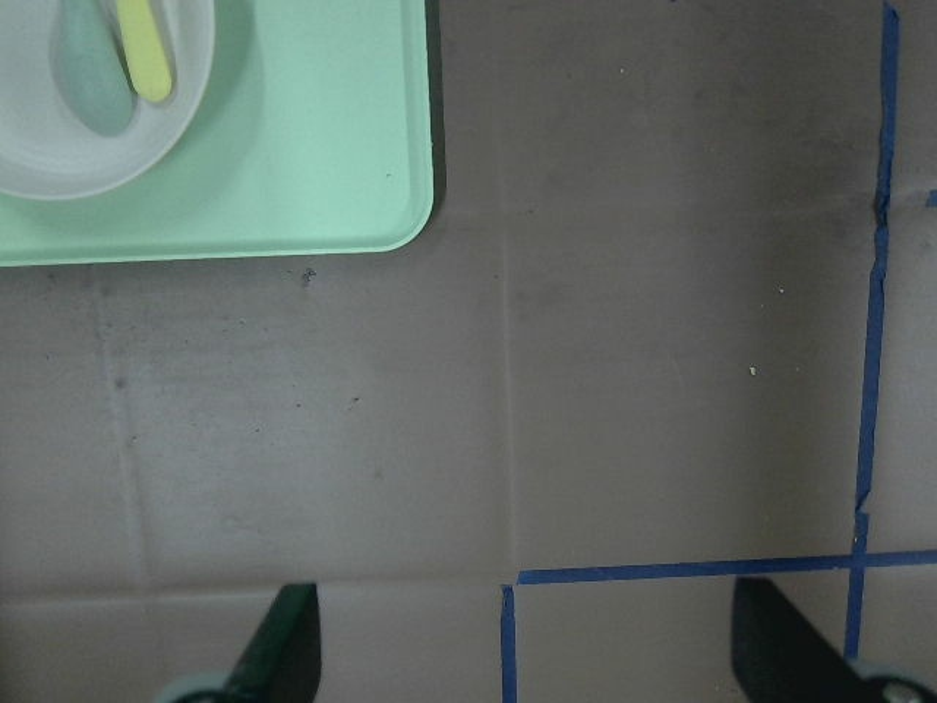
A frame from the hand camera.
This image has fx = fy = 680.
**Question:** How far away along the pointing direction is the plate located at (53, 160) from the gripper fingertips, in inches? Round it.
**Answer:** Around 10in.

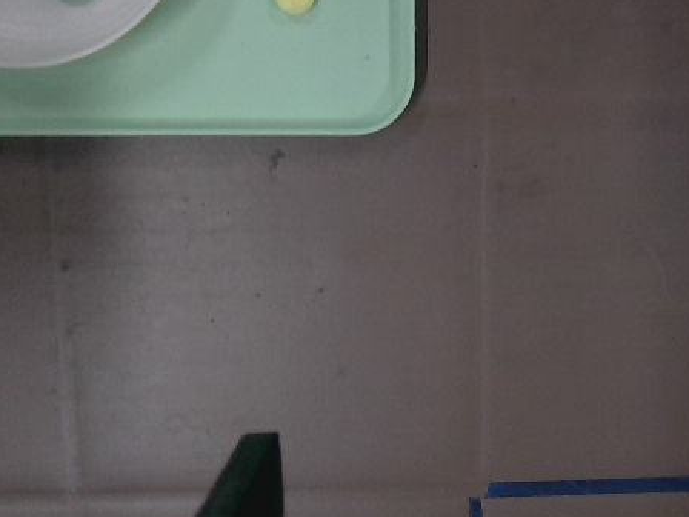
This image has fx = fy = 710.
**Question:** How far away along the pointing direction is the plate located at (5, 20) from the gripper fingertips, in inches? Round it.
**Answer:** Around 10in.

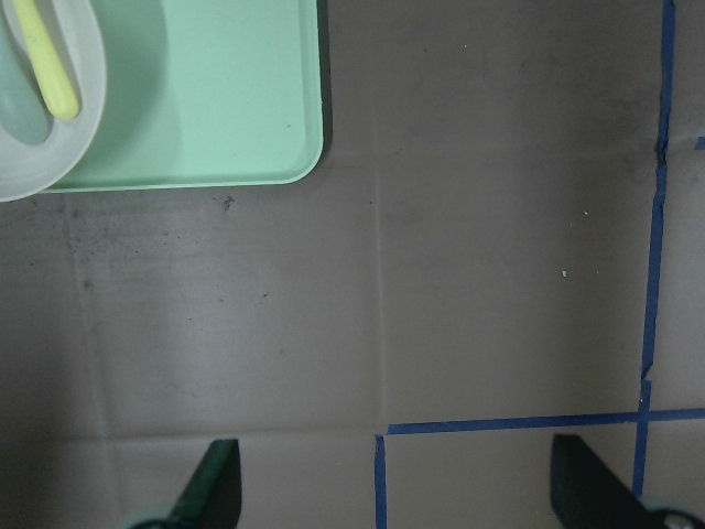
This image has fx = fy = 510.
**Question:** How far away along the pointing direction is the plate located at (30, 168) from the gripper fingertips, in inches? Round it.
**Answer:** Around 10in.

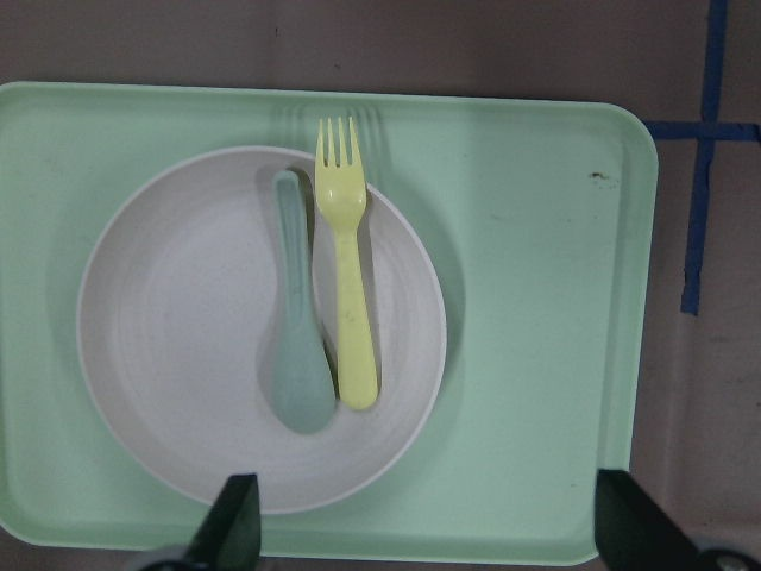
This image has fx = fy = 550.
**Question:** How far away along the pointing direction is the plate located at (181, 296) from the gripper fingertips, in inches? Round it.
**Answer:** Around 6in.

